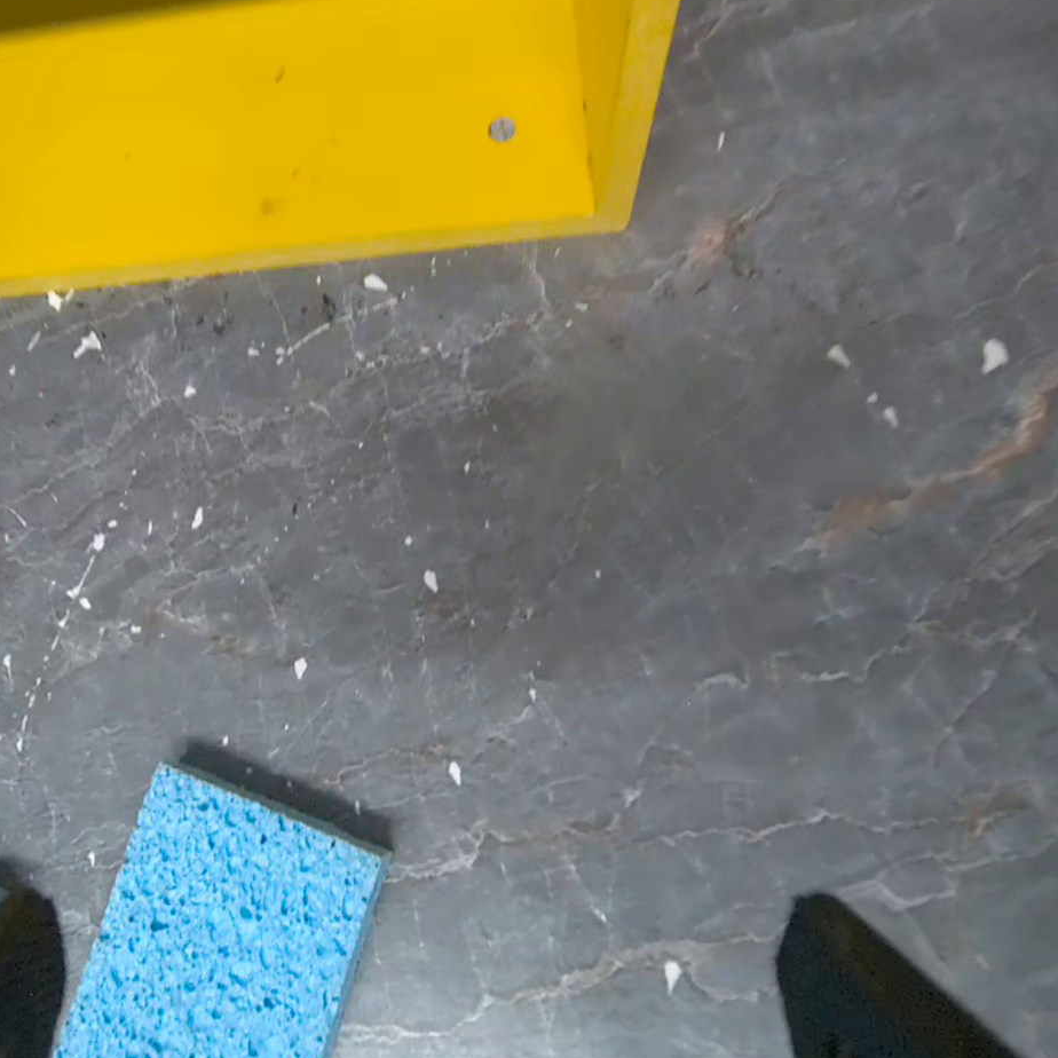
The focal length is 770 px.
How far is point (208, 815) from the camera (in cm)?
23.2
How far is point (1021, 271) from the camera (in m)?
0.255
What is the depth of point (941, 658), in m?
0.231
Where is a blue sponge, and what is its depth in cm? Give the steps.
Position in the image: (233, 932)
Edges: (87, 966), (330, 1041)
Size in the image = √((330 - 87)² + (1041 - 966)²) = 254 px
Actual size ≈ 7.5 cm
Distance from the camera = focal length × actual size / size in the image = 770 × 7.5 / 254 = 22.7 cm
